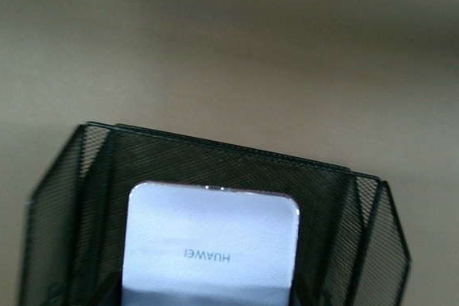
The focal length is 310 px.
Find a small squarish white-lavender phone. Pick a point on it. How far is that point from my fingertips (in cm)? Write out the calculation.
Where the fingertips would meet: at (208, 284), depth ≈ 16.4 cm
Small squarish white-lavender phone: at (210, 278), depth ≈ 13.9 cm
Forward = object depth − fingertip depth = 13.9 − 16.4 = -2.5 cm
Right of the fingertips ≈ 0.3 cm
Down from the fingertips ≈ -1.2 cm
Distance = √(forward² + right² + down²) = √((-2.5)² + 0.3² + (-1.2)²) = 2.8 cm
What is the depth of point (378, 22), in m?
0.312
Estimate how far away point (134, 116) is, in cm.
30.8
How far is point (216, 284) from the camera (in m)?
0.138
